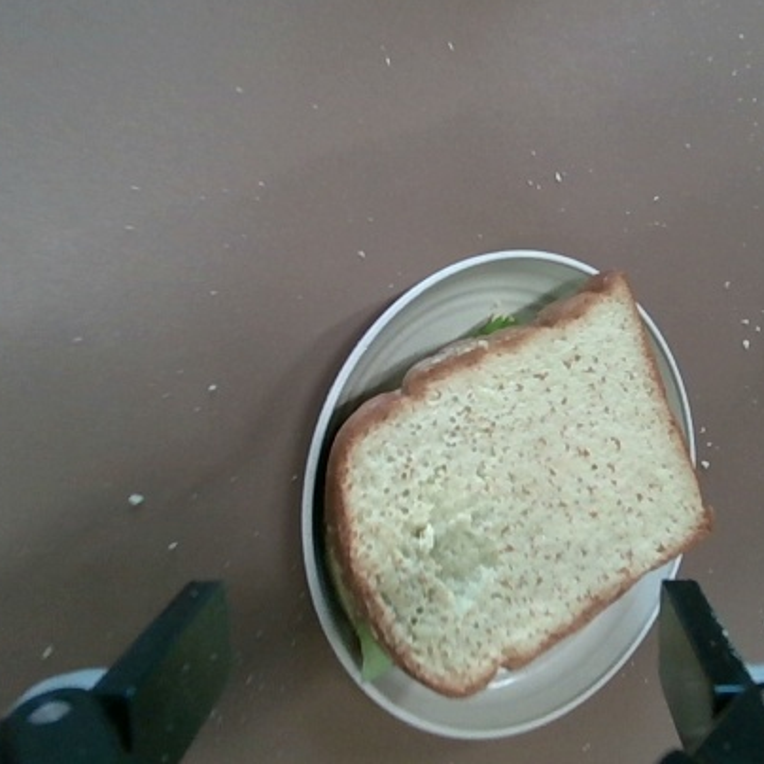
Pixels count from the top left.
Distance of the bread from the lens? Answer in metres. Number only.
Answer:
0.26
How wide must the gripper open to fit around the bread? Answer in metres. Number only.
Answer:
0.14
